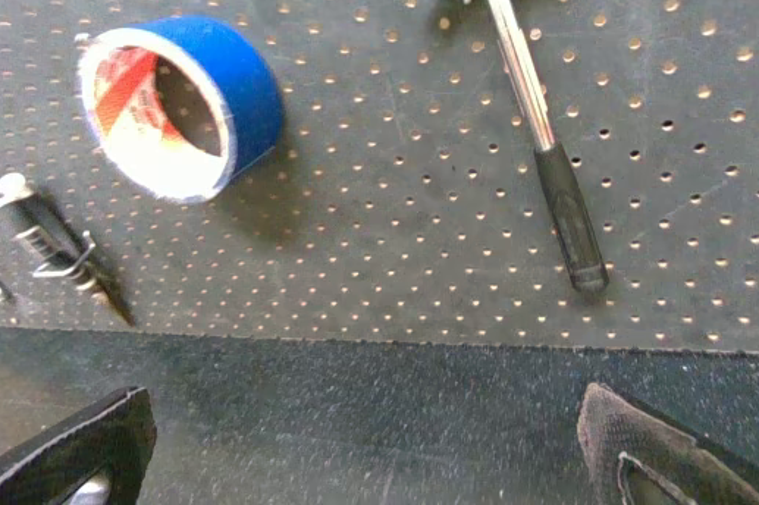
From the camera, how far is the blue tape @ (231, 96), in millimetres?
231

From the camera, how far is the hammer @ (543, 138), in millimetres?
227

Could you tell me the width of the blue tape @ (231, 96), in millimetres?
100

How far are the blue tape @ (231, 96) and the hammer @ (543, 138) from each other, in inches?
5.9

